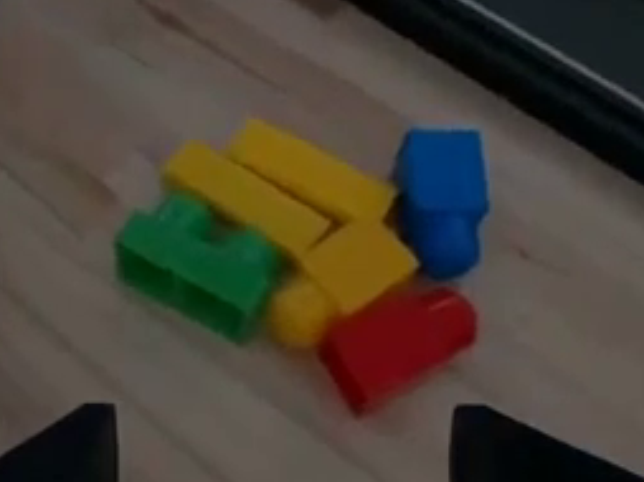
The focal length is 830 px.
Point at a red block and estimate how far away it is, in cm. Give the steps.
Location: (412, 331)
Edge pixels: (335, 379), (462, 299)
Apparent size = √((462 − 335)² + (379 − 299)²) = 150 px
True size ≈ 6.0 cm
Depth = focal length × true size ÷ apparent size = 830 × 6.0 ÷ 150 = 33.2 cm
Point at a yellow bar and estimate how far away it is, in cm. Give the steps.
Location: (348, 194)
Edge pixels: (235, 135), (386, 214)
Apparent size = √((386 − 235)² + (214 − 135)²) = 170 px
True size ≈ 7.6 cm
Depth = focal length × true size ÷ apparent size = 830 × 7.6 ÷ 170 = 37.1 cm
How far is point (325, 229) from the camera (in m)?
0.355
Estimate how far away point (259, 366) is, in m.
0.346
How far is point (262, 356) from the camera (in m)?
0.348
